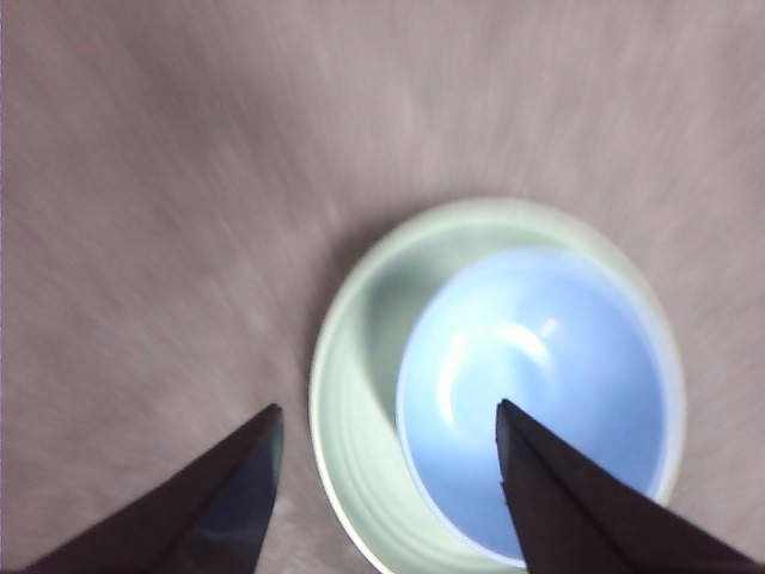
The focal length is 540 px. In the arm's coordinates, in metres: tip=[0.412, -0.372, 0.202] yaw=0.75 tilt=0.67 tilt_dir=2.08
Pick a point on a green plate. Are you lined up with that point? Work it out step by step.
Green plate: pixel (386, 519)
Going straight down, the gripper lands at: (337, 434)
Offset right in the picture: about 0.026 m
Offset up in the picture: about -0.041 m
Picture right, in the arm's axes = (cos(yaw), sin(yaw)) = (cos(0.75), sin(0.75)) = (0.732, 0.682)
Picture up, in the arm's axes = (-sin(yaw), cos(yaw)) = (-0.682, 0.732)
Move = offset right * picture right + offset up * picture up = 0.026 * (0.732, 0.682) + (-0.041) * (-0.682, 0.732) = (0.047, -0.012) m
New position = tip + move = (0.412, -0.372) + (0.047, -0.012) = (0.459, -0.384) m
Length of the move = sqrt(0.047^2 + (-0.012)^2) = 0.049 m
Lined up (within 0.02 m)? 0.049 >= 0.02, so no
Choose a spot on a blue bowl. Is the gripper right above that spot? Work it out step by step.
Blue bowl: pixel (534, 328)
Going straight down, the gripper lands at: (337, 434)
Offset right in the picture: about 0.112 m
Offset up in the picture: about 0.058 m
Picture right, in the arm's axes = (cos(yaw), sin(yaw)) = (cos(0.75), sin(0.75)) = (0.732, 0.682)
Picture up, in the arm's axes = (-sin(yaw), cos(yaw)) = (-0.682, 0.732)
Move = offset right * picture right + offset up * picture up = 0.112 * (0.732, 0.682) + 0.058 * (-0.682, 0.732) = (0.042, 0.119) m
New position = tip + move = (0.412, -0.372) + (0.042, 0.119) = (0.454, -0.253) m
Length of the move = sqrt(0.042^2 + 0.119^2) = 0.126 m
Lined up (within 0.02 m)? 0.126 >= 0.02, so no
